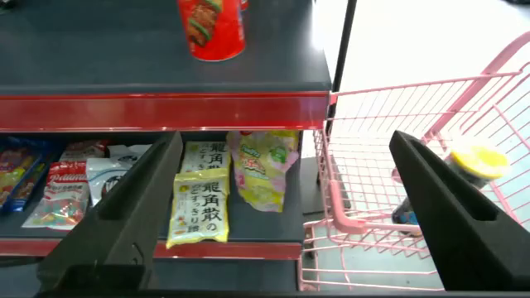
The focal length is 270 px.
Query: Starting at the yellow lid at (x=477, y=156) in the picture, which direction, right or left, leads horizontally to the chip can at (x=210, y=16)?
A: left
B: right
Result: A
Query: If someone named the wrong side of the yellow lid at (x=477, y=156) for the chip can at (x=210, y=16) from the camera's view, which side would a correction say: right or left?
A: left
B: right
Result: A
